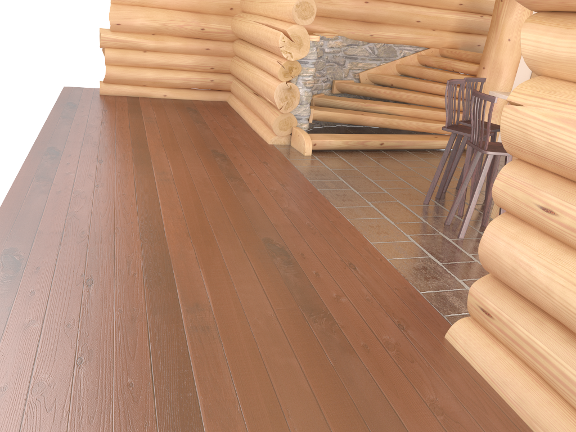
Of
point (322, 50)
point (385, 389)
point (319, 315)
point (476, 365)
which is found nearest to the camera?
point (385, 389)

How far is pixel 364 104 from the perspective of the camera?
7.82 m

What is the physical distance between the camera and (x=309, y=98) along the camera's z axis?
23.0 ft

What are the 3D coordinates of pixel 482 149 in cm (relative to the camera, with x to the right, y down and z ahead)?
(171, -58, 438)

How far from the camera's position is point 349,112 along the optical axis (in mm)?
7538

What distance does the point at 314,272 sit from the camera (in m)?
3.78

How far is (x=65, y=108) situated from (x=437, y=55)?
6.26 metres

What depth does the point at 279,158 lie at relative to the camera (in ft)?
21.3

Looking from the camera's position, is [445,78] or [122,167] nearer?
[122,167]

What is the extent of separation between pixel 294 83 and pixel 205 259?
3.84m

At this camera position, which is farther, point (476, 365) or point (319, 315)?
point (319, 315)

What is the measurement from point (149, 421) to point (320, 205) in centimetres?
314

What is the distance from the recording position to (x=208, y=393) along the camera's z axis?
99.0 inches

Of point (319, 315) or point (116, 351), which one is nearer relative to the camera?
point (116, 351)

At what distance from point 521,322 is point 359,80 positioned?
6.48 meters

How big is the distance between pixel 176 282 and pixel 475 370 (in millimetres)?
1990

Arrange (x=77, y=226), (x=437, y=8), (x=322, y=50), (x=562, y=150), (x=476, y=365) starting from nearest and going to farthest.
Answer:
(x=562, y=150) → (x=476, y=365) → (x=77, y=226) → (x=322, y=50) → (x=437, y=8)

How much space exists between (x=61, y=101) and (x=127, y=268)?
19.0ft

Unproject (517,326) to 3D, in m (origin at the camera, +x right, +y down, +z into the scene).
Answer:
(1.25, 0.60, 2.71)

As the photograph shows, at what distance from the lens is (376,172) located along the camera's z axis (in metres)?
6.36

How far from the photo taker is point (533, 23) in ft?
8.84

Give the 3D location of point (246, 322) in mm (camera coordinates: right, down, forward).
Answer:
(-261, 661, 3108)

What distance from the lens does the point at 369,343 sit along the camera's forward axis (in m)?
3.04
